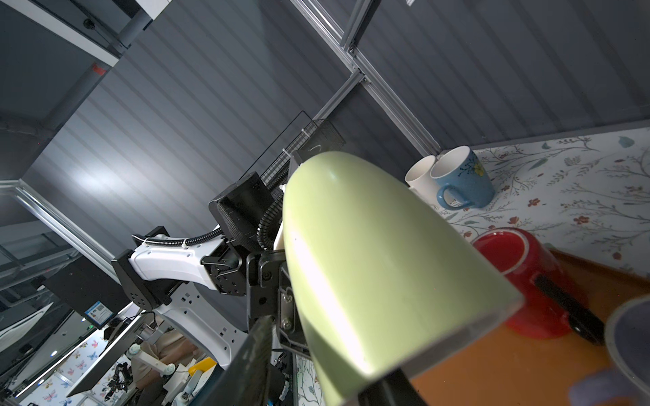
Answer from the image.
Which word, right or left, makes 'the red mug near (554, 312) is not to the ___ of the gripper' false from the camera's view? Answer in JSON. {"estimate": "right"}
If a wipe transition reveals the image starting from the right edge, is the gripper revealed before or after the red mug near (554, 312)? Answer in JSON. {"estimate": "after"}
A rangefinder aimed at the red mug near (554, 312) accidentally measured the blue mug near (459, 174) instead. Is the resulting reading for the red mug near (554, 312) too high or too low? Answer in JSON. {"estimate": "too high"}
